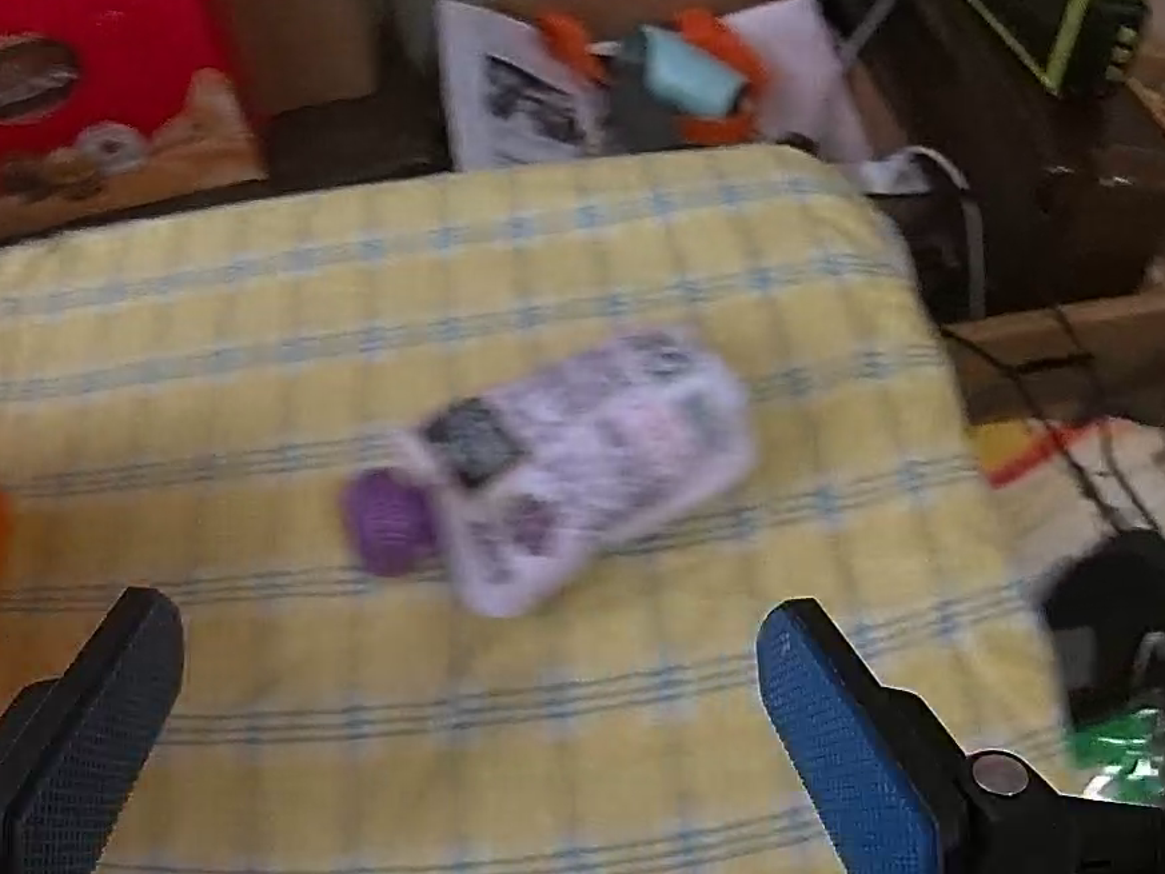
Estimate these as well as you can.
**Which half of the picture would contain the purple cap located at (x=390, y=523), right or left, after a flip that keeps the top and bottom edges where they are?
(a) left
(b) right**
b

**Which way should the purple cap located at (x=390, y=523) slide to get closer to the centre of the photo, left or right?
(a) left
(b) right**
b

